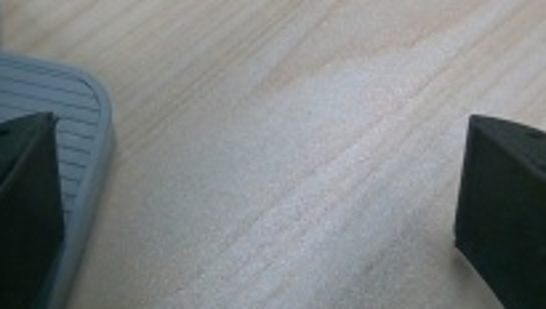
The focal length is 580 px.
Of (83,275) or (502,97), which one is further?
(502,97)

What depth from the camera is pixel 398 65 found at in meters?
0.140

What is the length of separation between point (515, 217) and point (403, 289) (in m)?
0.037

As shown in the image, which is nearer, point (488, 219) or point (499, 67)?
point (488, 219)

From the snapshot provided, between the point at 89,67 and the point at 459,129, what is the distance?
8.7 cm

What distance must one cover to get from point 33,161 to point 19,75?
4.9 cm

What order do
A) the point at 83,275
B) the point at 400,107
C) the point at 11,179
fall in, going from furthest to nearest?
the point at 400,107, the point at 83,275, the point at 11,179

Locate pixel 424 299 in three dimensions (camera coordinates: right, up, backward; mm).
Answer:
(28, -27, -113)

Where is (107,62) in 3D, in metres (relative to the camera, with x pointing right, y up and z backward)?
(-0.041, 0.023, -0.139)

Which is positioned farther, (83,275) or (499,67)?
(499,67)

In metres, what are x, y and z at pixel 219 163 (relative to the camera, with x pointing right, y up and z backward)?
(-0.012, -0.002, -0.126)

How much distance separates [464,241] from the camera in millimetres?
113

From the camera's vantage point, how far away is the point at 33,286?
3.23 inches

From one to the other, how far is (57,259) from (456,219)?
2.95 inches

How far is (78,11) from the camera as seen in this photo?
146mm

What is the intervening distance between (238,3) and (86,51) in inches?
1.61

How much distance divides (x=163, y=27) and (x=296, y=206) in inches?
2.30

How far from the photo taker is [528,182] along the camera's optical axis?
7.9cm

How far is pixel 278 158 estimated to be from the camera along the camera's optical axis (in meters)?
0.127

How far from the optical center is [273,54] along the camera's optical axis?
0.462 ft

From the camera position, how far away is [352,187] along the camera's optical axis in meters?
0.124

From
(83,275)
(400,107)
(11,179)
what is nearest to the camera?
(11,179)

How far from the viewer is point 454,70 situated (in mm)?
139
